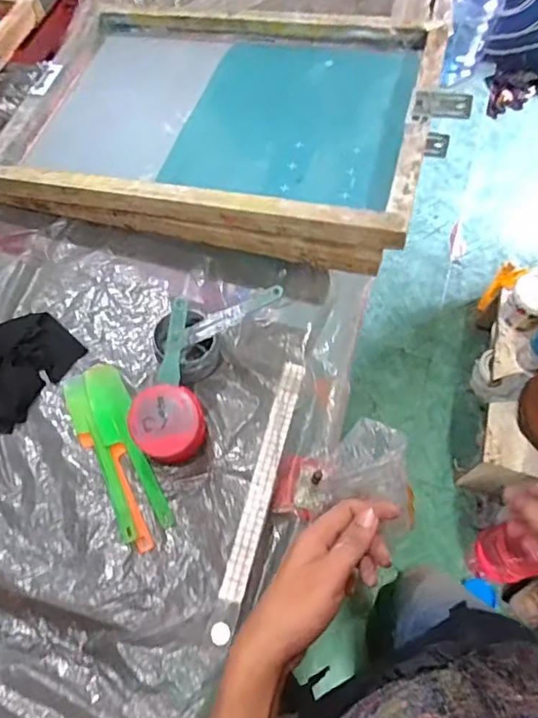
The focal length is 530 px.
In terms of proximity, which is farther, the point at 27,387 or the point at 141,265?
the point at 141,265

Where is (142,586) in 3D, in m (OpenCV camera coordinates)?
(-0.154, 0.276, 0.644)

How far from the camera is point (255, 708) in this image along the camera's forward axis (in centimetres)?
36.5

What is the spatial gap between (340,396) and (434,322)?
1.213 m

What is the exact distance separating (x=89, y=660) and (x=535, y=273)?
148.1 cm

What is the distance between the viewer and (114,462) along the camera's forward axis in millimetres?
701

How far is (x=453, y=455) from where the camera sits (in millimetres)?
1649

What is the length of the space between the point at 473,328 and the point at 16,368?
1540 millimetres

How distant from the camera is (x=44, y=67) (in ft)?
3.005

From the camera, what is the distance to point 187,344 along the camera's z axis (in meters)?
0.751

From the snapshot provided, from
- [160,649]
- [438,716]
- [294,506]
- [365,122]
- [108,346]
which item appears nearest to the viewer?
[438,716]

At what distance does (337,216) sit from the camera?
2.327 ft

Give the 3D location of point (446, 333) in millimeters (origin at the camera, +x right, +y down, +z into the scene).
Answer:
(610, -86, 1842)

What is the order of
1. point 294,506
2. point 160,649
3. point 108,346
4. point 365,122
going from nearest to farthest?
point 160,649
point 294,506
point 108,346
point 365,122

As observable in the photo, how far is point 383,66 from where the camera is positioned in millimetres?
927

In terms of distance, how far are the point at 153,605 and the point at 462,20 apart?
2.673 metres

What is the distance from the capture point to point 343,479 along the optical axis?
2.393ft

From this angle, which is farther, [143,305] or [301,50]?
[301,50]

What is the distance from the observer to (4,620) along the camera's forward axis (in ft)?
2.070

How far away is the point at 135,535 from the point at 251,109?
0.715m

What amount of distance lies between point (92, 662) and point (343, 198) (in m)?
0.671

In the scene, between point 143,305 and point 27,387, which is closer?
point 27,387

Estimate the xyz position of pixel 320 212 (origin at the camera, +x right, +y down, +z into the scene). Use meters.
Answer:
(0.069, -0.196, 0.714)
